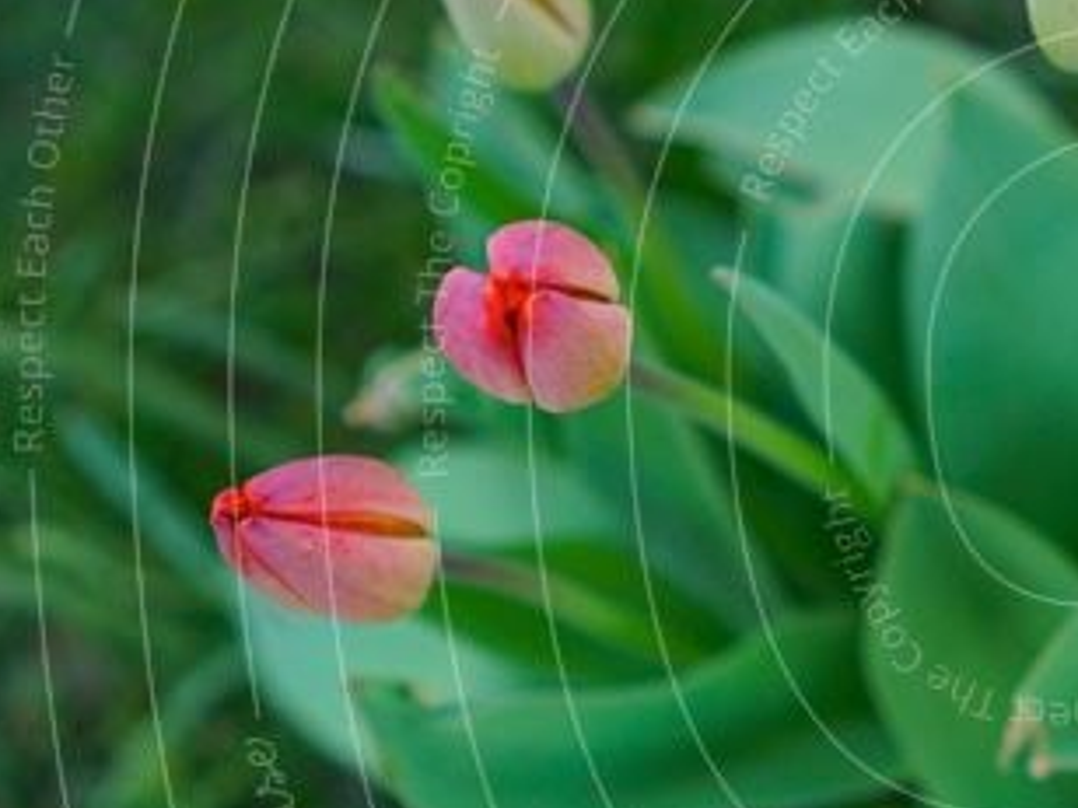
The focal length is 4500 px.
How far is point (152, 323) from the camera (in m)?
1.243
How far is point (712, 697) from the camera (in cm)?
97.5
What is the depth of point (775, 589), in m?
1.024
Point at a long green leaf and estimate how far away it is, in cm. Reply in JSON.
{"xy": [642, 746], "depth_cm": 97.2}
